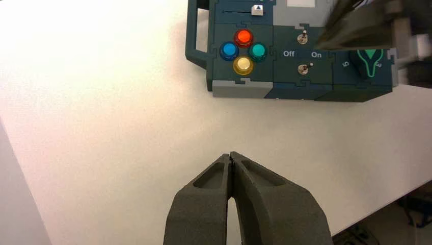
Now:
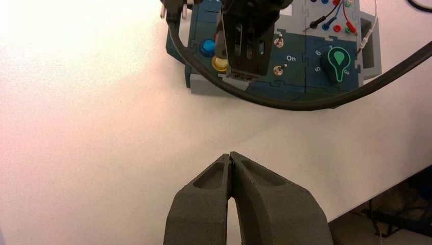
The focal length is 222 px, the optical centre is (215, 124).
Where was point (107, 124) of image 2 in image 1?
[133, 132]
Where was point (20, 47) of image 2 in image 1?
[45, 63]
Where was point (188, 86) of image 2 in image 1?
[210, 89]
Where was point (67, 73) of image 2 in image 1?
[91, 85]
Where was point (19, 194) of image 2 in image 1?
[60, 203]
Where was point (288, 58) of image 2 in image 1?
[313, 55]
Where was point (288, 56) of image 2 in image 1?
[313, 53]
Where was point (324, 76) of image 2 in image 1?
[353, 71]
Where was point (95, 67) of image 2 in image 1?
[116, 76]
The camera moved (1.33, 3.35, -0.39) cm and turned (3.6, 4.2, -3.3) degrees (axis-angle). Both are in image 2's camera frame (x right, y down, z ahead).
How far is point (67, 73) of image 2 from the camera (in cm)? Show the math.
Same point in image 1: (91, 85)
Lens distortion: small
Without the rotation = (91, 85) rotated by (-3.6, -4.2, 3.3) degrees = (72, 90)
Disparity in y = 90 − 73 = 17 px
Pixels from centre = 90 − 124 = -34 px
Depth = (focal length × move down − pixels from centre × move ahead) ÷ disparity = (222 × 3.35 − (-34) × (-0.39)) ÷ 17 = (743.7 − 13.26) ÷ 17 = 730.44 ÷ 17 = 43.0 cm
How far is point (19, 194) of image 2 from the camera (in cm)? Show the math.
Same point in image 1: (60, 203)
Lens distortion: small
Without the rotation = (60, 203) rotated by (-3.6, -4.2, 3.3) degrees = (25, 214)
Disparity in y = 214 − 194 = 20 px
Pixels from centre = 214 − 124 = 90 px
Depth = (focal length × move down − pixels from centre × move ahead) ÷ disparity = (222 × 3.35 − 90 × (-0.39)) ÷ 20 = (743.7 − (-35.1)) ÷ 20 = 778.8 ÷ 20 = 38.9 cm
